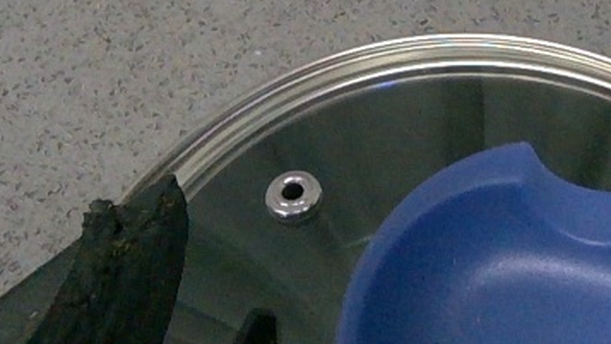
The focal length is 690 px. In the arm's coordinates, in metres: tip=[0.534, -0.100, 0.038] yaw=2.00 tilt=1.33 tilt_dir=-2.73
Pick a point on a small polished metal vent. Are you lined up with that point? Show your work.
Small polished metal vent: at (291, 195)
Spot straight below the gripper: (473, 203)
Offset right in the picture: about -0.034 m
Offset up in the picture: about 0.040 m
Picture right, in the arm's axes = (cos(yaw), sin(yaw)) = (cos(2.00), sin(2.00)) = (-0.416, 0.909)
Picture up, in the arm's axes = (-sin(yaw), cos(yaw)) = (-0.909, -0.416)
Move = offset right * picture right + offset up * picture up = -0.034 * (-0.416, 0.909) + 0.040 * (-0.909, -0.416) = (-0.022, -0.048) m
Goal = tip + move = (0.534, -0.100) + (-0.022, -0.048) = (0.512, -0.148) m
Distance to move = sqrt((-0.022)^2 + (-0.048)^2) = 0.053 m
Lined up (within 0.02 m)? 0.053 >= 0.02, so no
